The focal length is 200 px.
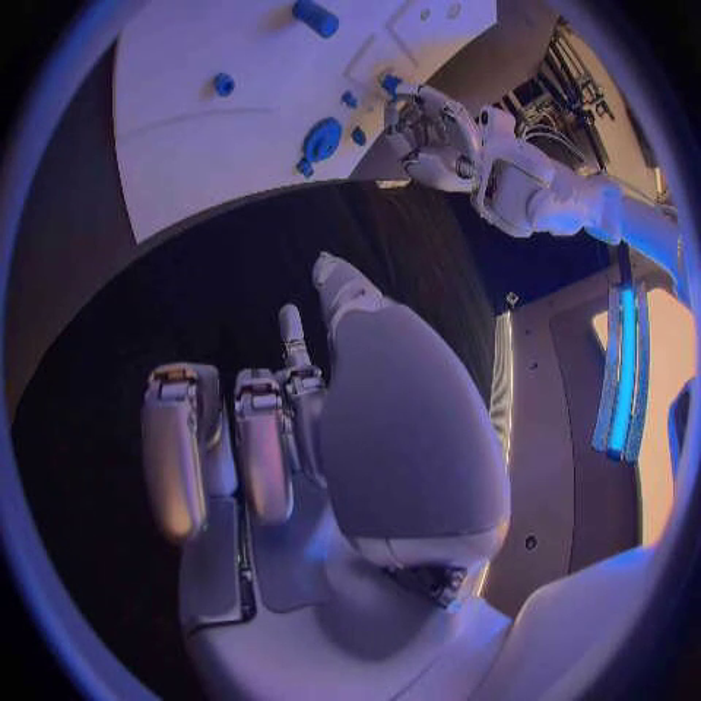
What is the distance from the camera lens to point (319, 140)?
20.1cm

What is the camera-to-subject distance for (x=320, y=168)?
0.916 ft

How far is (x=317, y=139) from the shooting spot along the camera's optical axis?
19.8 centimetres

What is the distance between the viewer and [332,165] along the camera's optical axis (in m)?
0.292

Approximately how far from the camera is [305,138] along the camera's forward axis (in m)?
0.197

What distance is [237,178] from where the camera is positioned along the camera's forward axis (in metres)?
0.181

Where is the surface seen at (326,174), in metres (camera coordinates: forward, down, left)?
(0.305, -0.255, 0.033)

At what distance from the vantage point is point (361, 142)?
24.5 cm

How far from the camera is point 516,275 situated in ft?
6.274

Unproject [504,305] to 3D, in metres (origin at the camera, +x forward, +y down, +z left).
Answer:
(2.104, -0.464, -2.143)

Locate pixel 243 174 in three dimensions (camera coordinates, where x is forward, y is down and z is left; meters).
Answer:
(0.182, -0.168, 0.122)

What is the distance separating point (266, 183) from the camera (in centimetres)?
22.5
